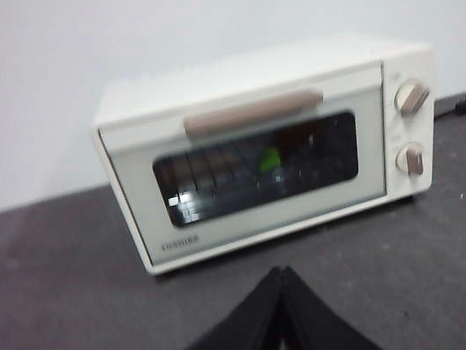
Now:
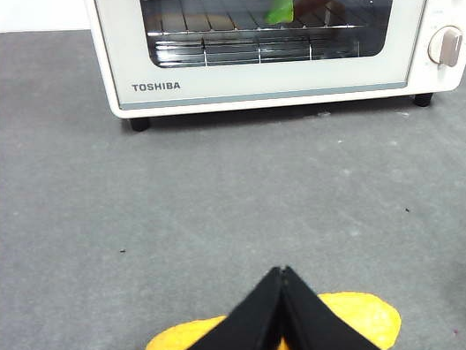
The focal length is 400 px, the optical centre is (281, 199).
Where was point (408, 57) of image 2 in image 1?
[381, 173]
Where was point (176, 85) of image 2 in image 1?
[195, 237]
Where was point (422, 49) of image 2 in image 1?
[391, 165]
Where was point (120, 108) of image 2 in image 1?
[152, 265]
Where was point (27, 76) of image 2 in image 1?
[70, 240]
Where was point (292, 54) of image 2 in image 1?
[286, 191]
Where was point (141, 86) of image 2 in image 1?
[167, 245]
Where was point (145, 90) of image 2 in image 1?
[171, 247]
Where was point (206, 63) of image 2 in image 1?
[217, 214]
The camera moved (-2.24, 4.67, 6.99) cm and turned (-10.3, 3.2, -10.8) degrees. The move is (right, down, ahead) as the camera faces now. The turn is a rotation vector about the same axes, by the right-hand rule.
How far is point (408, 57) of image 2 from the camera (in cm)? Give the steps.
Same point in image 1: (381, 173)
Lens distortion: small
With the camera's turn undone = (381, 173) rotated by (10.3, -3.2, 10.8) degrees = (370, 118)
Disparity in y = 118 − 57 = 61 px
Pixels from centre = 118 − 199 = -81 px
Depth = (focal length × move down − pixels from centre × move ahead) ÷ disparity = (400 × 4.67 − (-81) × 6.99) ÷ 61 = (1868 − (-566.19)) ÷ 61 = 2434.19 ÷ 61 = 39.9 cm
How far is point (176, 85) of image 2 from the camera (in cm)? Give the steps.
Same point in image 1: (195, 237)
Lens distortion: small
With the camera's turn undone = (195, 237) rotated by (10.3, -3.2, 10.8) degrees = (172, 146)
Disparity in y = 146 − 85 = 61 px
Pixels from centre = 146 − 199 = -53 px
Depth = (focal length × move down − pixels from centre × move ahead) ÷ disparity = (400 × 4.67 − (-53) × 6.99) ÷ 61 = (1868 − (-370.47)) ÷ 61 = 2238.47 ÷ 61 = 36.7 cm
